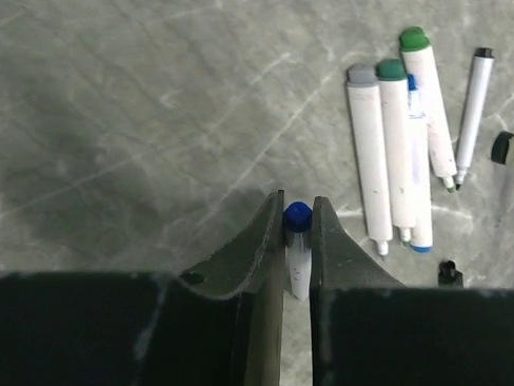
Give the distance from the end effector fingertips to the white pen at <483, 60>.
The Euclidean distance from the gripper fingertips to the white pen at <483, 60> is 5.7 inches.
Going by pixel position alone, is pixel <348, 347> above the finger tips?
No.
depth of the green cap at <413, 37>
The photo places the green cap at <413, 37> at a depth of 7.2 inches.
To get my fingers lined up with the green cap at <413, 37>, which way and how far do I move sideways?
In the left-right direction, the green cap at <413, 37> is displaced from the claw by 1.8 inches to the right.
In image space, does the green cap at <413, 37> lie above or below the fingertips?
The green cap at <413, 37> appears above the fingertips in the picture.
